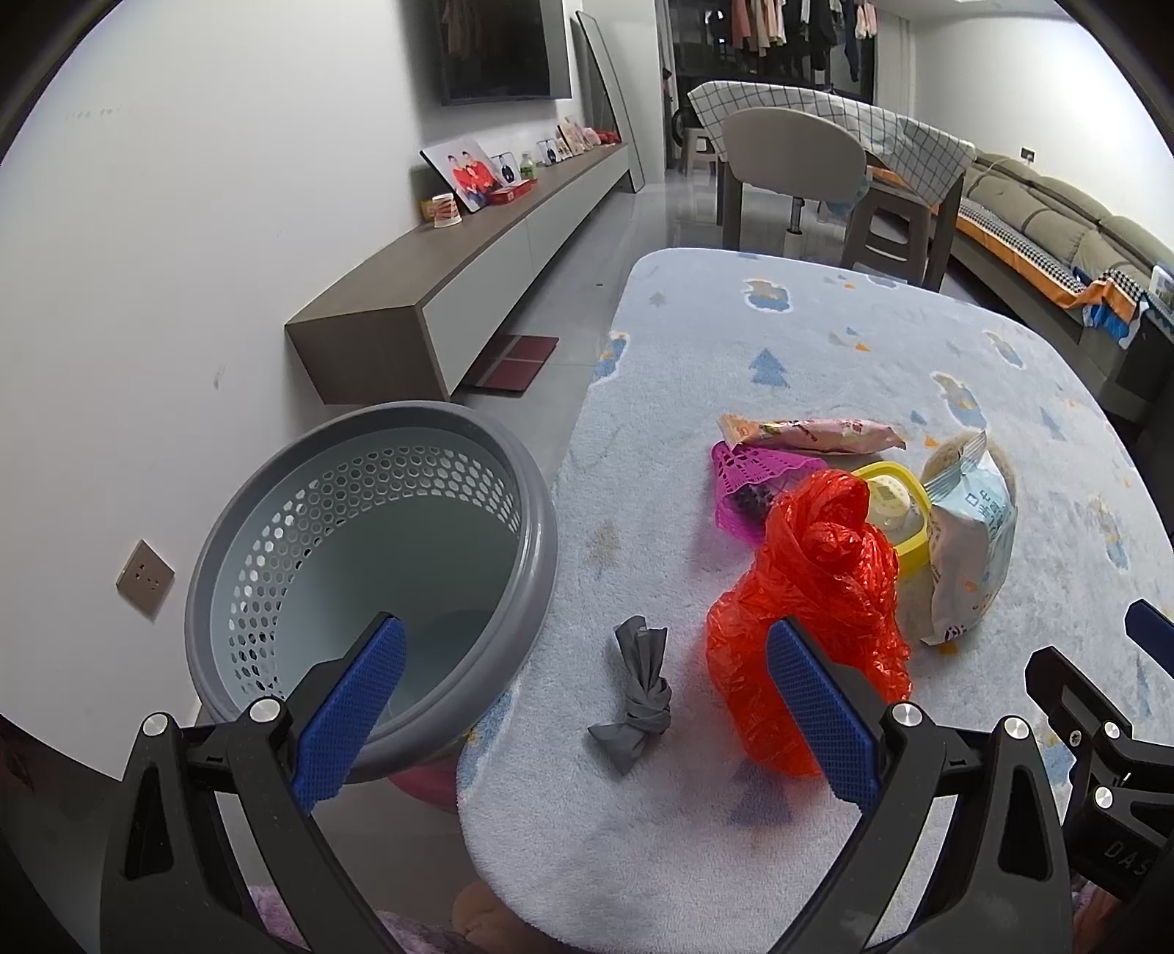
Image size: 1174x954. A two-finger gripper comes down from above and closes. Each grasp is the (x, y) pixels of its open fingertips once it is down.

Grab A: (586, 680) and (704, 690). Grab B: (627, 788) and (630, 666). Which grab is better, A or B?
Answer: A

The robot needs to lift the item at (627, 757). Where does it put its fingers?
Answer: [[580, 680], [708, 693]]

